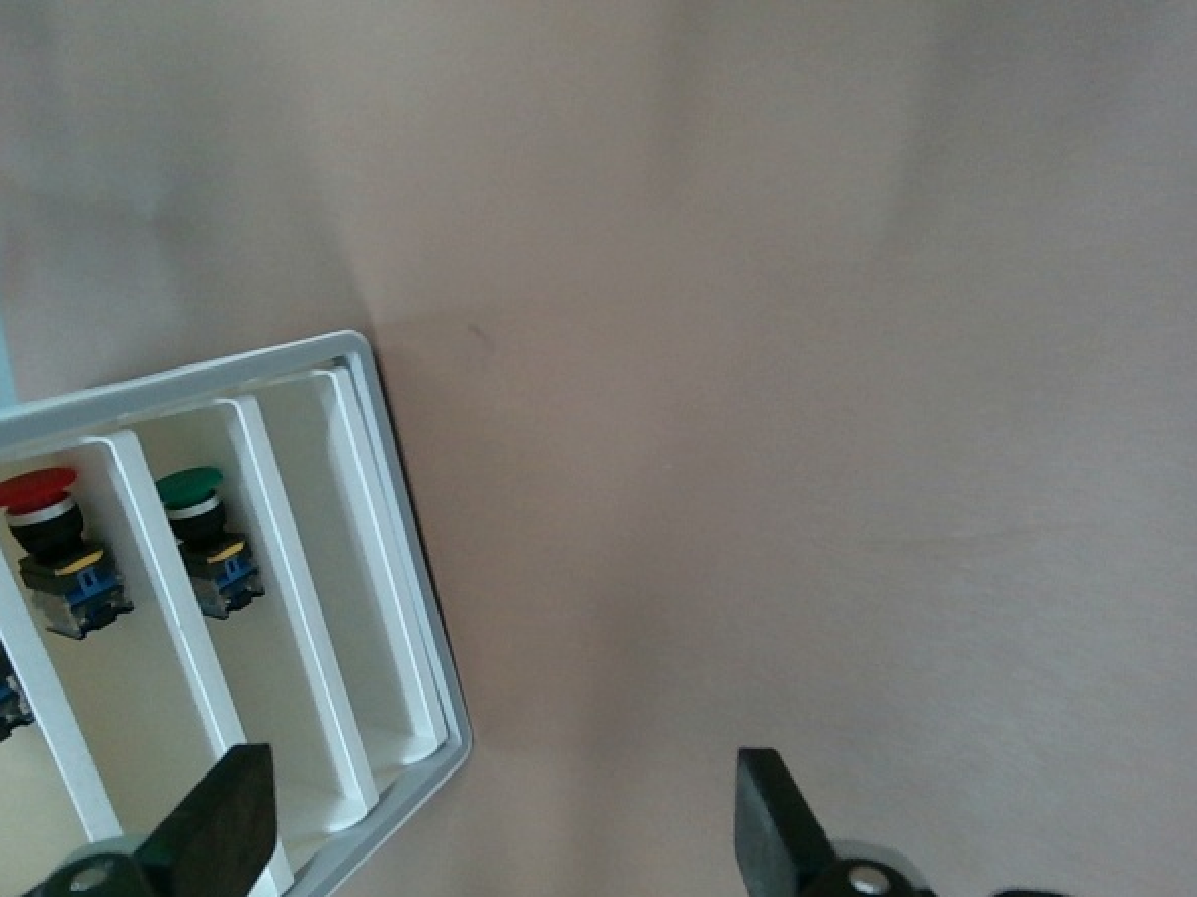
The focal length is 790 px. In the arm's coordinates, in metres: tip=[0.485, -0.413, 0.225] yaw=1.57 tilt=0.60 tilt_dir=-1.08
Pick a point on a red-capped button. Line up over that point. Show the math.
Red-capped button: pixel (33, 491)
Going straight down, the gripper lands at: (797, 475)
Error right in the picture ≈ -0.296 m
Error up in the picture ≈ -0.003 m
Picture right, in the arm's axes = (cos(yaw), sin(yaw)) = (cos(1.57), sin(1.57)) = (0.001, 1.000)
Picture up, in the arm's axes = (-sin(yaw), cos(yaw)) = (-1.000, 0.001)
Move = error right · picture right + error up · picture up = -0.296 · (0.001, 1.000) + (-0.003) · (-1.000, 0.001) = (0.003, -0.296) m
New position = tip + move = (0.485, -0.413) + (0.003, -0.296) = (0.488, -0.709) m
Length of the move = √(0.003² + (-0.296)²) = 0.296 m
Lined up already (within 0.02 m)? 0.296 ≥ 0.02, so no
